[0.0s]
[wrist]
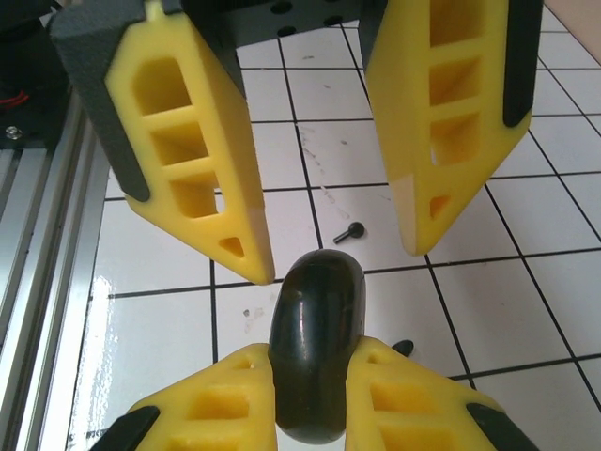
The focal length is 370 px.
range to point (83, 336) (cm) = 28.5
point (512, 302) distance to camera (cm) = 33.9
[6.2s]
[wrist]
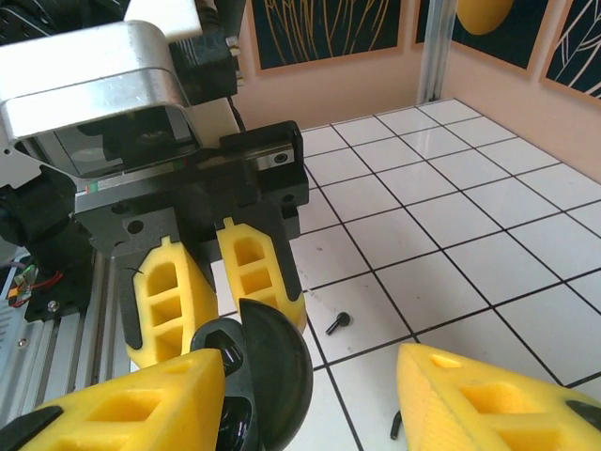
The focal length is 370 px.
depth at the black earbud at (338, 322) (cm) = 40.9
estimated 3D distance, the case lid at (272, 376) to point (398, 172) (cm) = 57.4
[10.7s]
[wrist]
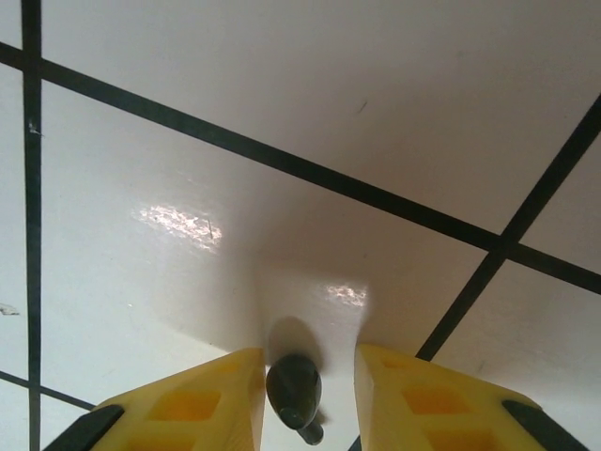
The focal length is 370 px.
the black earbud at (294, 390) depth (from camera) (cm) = 8.5
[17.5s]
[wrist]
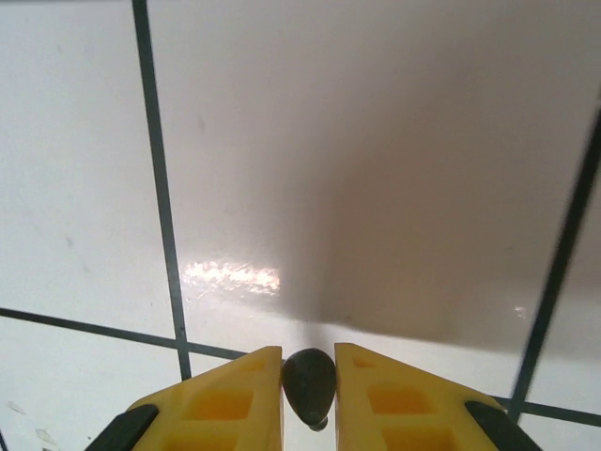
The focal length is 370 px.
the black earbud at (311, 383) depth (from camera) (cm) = 9.0
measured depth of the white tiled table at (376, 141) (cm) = 8.3
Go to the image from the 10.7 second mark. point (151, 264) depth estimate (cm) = 8.9
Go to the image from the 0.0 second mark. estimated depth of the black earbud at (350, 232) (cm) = 35.1
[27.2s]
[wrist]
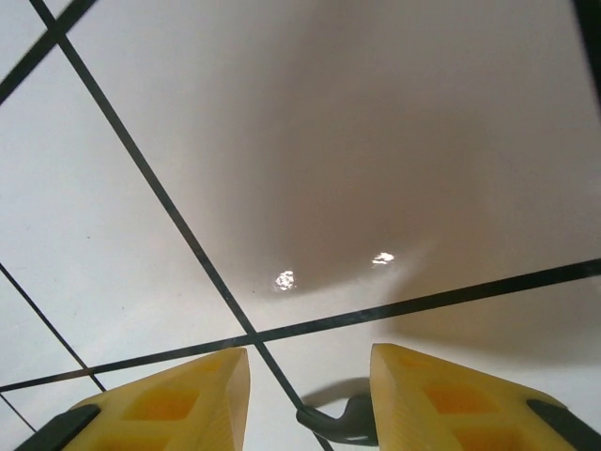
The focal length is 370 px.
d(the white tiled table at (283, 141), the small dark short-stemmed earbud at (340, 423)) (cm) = 8.5
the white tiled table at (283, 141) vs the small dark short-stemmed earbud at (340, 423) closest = white tiled table
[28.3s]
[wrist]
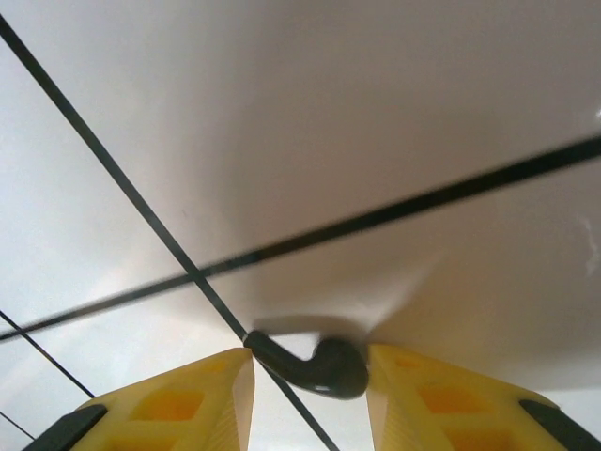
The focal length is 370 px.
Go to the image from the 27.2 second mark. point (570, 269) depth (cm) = 7.7
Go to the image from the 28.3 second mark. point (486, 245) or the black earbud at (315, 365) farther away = black earbud at (315, 365)
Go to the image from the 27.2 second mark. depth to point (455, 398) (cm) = 7.0
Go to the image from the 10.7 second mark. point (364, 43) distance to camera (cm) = 6.2
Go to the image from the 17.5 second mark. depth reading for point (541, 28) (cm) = 6.9
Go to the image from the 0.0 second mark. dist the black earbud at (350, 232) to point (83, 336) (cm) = 24.0
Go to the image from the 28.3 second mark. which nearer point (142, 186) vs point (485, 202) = point (485, 202)
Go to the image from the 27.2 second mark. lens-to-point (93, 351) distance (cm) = 15.8
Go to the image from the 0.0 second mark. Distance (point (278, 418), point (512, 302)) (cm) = 34.2
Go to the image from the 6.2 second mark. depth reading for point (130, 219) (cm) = 14.2
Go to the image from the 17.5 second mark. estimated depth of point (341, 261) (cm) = 9.6
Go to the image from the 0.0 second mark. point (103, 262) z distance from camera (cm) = 31.7
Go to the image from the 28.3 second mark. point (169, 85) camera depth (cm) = 6.9
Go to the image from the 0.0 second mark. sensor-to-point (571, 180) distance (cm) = 43.1
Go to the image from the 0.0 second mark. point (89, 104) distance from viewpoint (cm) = 7.4
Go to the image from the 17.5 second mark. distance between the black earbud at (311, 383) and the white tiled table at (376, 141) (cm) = 5.9
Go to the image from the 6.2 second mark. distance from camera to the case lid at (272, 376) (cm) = 10.3
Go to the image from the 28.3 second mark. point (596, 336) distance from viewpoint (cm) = 7.2
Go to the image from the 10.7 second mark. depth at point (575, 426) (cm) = 9.2
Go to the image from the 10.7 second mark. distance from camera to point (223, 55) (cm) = 6.6
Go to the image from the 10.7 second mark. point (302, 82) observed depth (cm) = 6.6
